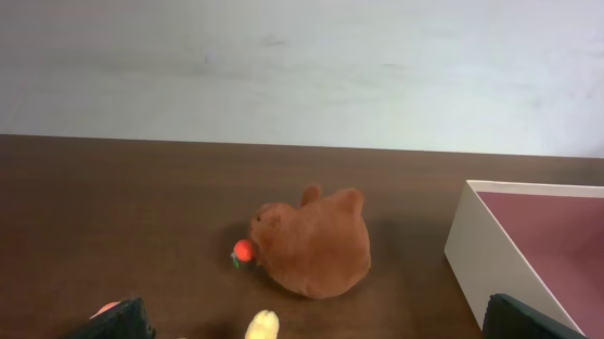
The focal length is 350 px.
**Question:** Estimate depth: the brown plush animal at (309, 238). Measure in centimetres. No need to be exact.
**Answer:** 30 centimetres.

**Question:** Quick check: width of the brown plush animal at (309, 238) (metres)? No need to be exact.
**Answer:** 0.10 metres.

